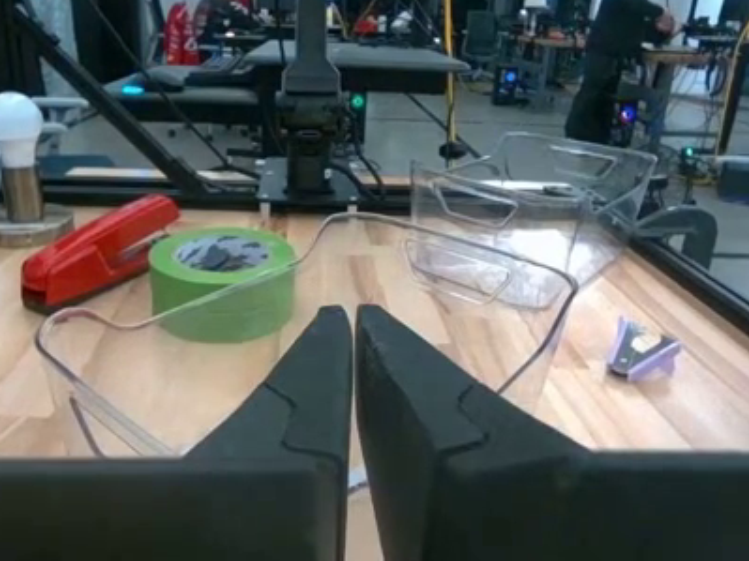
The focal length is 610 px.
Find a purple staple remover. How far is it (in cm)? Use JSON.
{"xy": [633, 363], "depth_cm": 43.6}
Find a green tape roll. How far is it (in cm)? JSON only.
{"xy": [209, 259], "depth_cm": 50.4}
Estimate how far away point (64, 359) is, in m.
0.444
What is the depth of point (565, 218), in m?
0.571
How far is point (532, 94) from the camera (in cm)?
541.2
